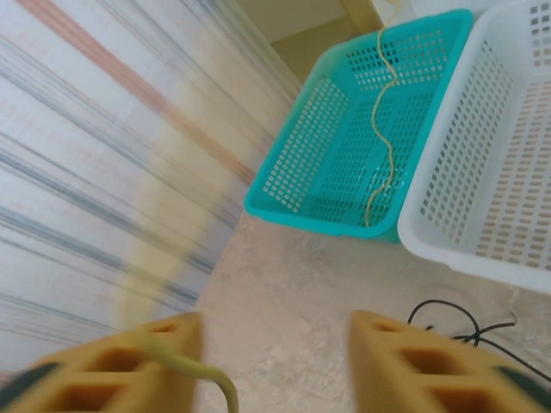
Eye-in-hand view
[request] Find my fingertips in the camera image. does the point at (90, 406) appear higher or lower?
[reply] lower
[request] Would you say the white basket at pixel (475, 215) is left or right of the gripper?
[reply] right
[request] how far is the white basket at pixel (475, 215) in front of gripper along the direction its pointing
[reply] 11.2 in
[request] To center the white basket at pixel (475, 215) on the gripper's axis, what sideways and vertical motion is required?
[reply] right 9.2 in / down 4.6 in
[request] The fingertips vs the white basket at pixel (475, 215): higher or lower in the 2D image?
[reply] lower
